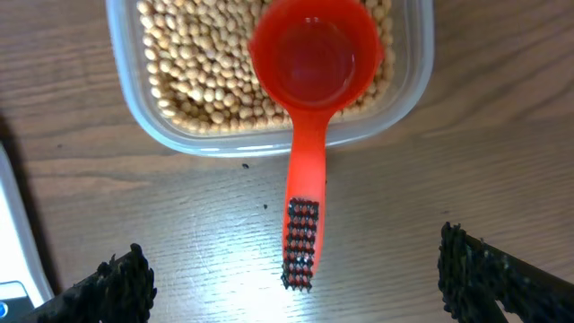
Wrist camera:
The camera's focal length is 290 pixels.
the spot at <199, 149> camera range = 156 millimeters
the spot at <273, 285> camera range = 244 millimeters
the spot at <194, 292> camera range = 246 millimeters
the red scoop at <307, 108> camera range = 149 millimeters
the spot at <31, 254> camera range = 226 millimeters
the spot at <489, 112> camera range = 219 millimeters
